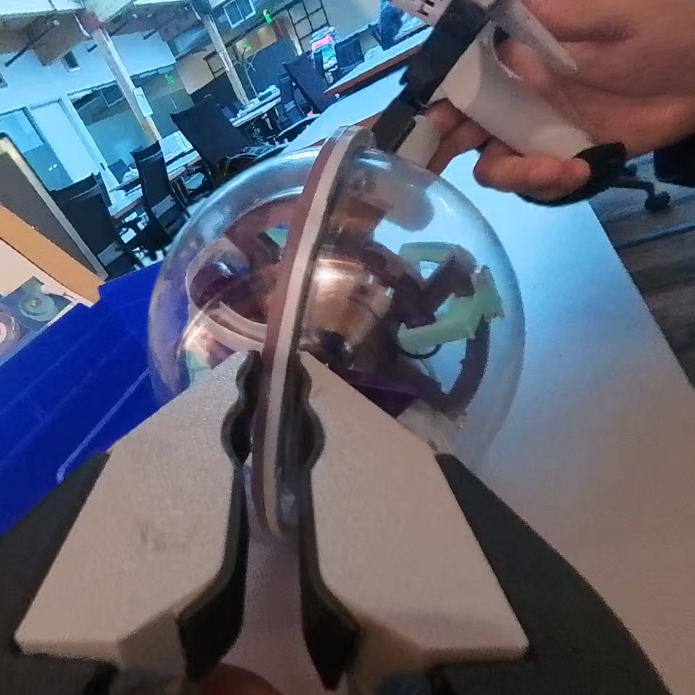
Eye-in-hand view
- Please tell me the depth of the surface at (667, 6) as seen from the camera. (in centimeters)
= 27.8
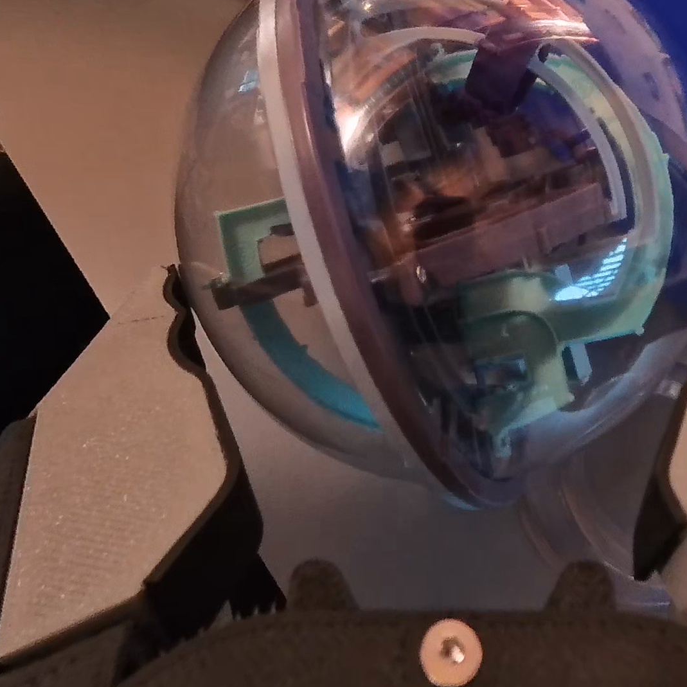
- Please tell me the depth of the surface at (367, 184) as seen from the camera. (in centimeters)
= 9.5
